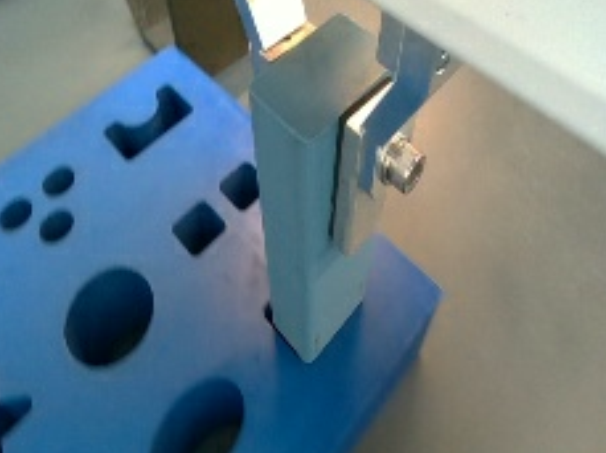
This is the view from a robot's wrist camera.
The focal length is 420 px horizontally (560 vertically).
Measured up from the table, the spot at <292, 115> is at 144 mm.
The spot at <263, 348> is 49 mm above the table.
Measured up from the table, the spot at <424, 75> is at 161 mm.
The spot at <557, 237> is 0 mm above the table.
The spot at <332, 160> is 133 mm above the table.
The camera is 223 mm above the table.
